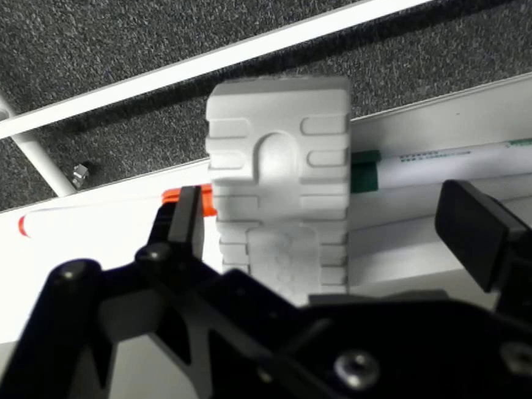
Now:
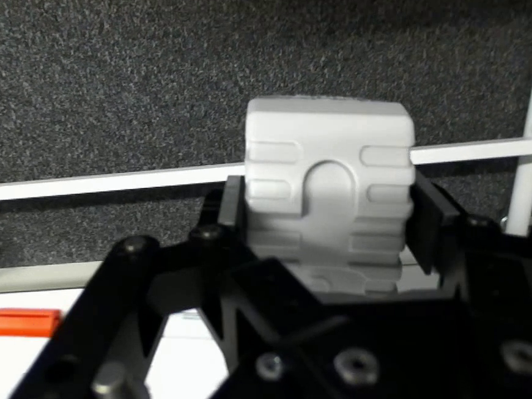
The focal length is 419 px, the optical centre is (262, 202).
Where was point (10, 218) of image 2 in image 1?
[101, 133]
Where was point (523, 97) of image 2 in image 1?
out of view
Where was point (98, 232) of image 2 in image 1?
[188, 130]
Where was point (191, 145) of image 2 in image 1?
[267, 9]
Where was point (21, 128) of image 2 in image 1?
[84, 32]
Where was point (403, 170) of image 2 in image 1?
moved
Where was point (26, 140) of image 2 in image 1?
[93, 45]
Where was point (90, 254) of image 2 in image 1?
[185, 154]
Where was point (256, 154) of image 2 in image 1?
moved
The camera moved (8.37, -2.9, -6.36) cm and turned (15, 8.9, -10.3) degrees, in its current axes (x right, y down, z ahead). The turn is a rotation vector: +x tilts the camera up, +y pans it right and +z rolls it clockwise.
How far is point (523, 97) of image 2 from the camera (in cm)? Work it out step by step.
Match in image 1: out of view, so can't triangulate
Estimated depth ≈ 87.1 cm
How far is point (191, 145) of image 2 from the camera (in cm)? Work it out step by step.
Match in image 1: (267, 9)
Lens distortion: small
Without the rotation = (267, 9) rotated by (-15, -8.9, 10.3) degrees = (226, 127)
Disparity in x = 226 − 191 = 35 px
Pixels from centre = 226 − 262 = -36 px
Depth = (focal length × move right − pixels from centre × move ahead) / disparity = (419 × 8.37 − (-36) × (-6.36)) / 35 = (3507.03 − 228.96) / 35 = 3278.07 / 35 = 93.7 cm
